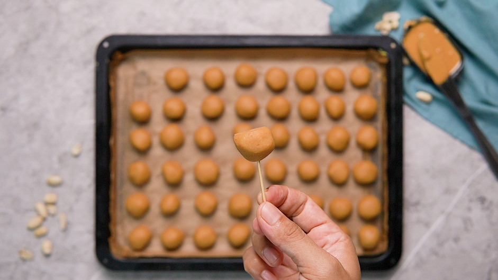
The black baking tray at (x=239, y=43) is farther from the camera than the wooden toothpick at (x=261, y=182) by 21.1 cm.
A straight line from the black baking tray at (x=239, y=43) to pixel (x=170, y=126) would be 13.8 cm long.
Between the wooden toothpick at (x=261, y=182) and pixel (x=396, y=228), the distance is 29.2 cm.
The estimated depth of pixel (x=170, y=126) from the camera is 62.8 cm.
The depth of pixel (x=396, y=228) is 61.7 cm.
From the viewpoint of this photo, pixel (x=352, y=155) is 64.3 cm away.
